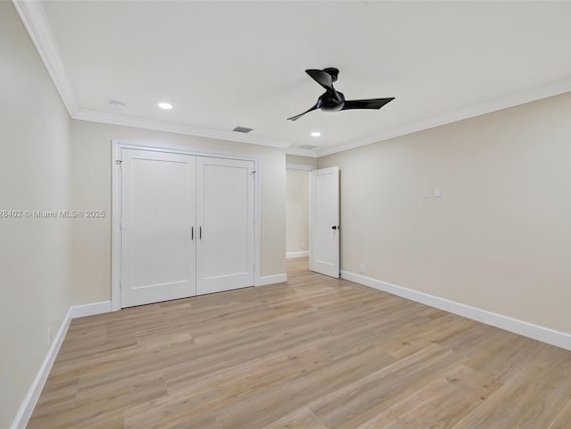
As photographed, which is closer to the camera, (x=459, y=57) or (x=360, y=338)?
(x=459, y=57)

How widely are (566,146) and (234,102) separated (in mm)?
3449

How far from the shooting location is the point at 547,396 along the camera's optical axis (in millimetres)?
1956

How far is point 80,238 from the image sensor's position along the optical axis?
361 cm

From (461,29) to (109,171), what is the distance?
4.07 metres

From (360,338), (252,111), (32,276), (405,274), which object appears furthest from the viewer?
(405,274)

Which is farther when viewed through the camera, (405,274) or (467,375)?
(405,274)

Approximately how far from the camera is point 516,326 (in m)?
2.94

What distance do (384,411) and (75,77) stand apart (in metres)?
3.81

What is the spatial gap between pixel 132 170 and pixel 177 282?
5.61ft

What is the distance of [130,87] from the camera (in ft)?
9.48

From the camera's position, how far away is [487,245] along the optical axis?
3201 mm

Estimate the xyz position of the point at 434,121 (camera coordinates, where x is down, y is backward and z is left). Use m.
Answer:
(-1.27, -3.68, -2.04)

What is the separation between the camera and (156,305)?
3.96 m

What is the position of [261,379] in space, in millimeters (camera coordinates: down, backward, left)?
(1324, -2241, 185)

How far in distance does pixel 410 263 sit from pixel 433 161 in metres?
1.52

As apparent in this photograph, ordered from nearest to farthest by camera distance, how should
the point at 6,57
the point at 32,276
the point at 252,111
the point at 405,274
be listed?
the point at 6,57, the point at 32,276, the point at 252,111, the point at 405,274

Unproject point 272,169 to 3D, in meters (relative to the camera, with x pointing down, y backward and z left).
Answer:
(-0.81, -5.03, 0.22)

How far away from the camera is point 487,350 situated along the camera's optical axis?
259cm

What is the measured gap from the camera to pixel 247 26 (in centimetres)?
192

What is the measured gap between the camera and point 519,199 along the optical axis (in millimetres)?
2909

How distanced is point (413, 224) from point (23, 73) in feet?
14.2

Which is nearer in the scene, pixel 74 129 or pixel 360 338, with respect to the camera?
pixel 360 338
